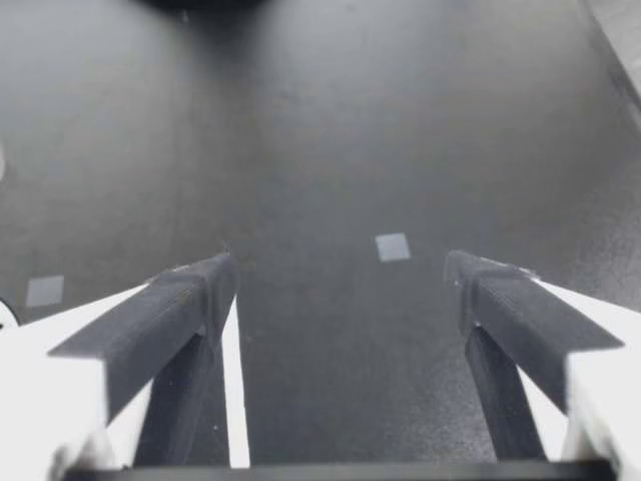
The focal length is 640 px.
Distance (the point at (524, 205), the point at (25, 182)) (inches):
11.8
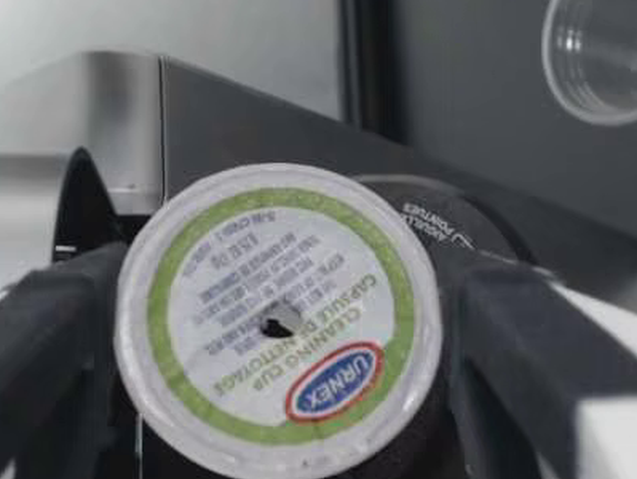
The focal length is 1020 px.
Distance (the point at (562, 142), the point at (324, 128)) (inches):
8.1
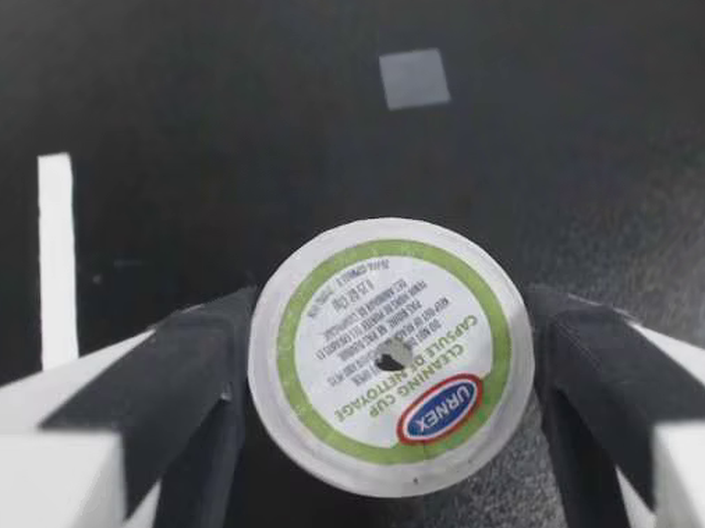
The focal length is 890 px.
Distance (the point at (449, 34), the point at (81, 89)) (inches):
3.9
